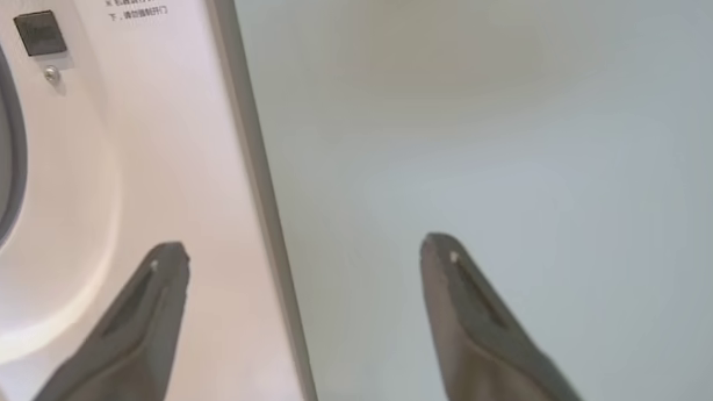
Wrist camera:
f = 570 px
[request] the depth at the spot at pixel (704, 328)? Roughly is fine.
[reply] 15 inches
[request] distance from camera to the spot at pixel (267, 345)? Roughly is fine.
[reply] 16 inches
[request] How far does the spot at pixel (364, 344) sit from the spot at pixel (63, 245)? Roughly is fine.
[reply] 8 inches
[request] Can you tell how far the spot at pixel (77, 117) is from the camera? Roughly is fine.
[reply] 12 inches
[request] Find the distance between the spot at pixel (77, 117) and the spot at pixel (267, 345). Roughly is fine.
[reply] 8 inches
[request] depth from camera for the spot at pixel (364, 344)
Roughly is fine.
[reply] 15 inches
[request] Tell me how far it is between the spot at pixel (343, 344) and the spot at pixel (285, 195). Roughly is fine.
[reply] 5 inches
